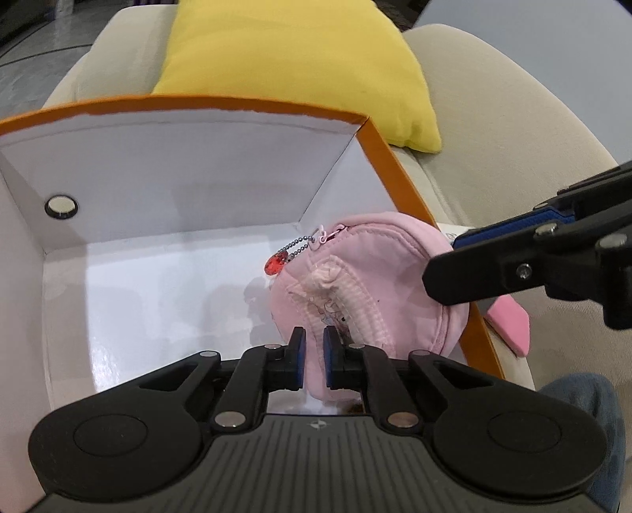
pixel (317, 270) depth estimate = 14.1 centimeters
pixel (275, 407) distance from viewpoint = 16.7 centimeters
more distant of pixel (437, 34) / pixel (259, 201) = Pixel (437, 34)
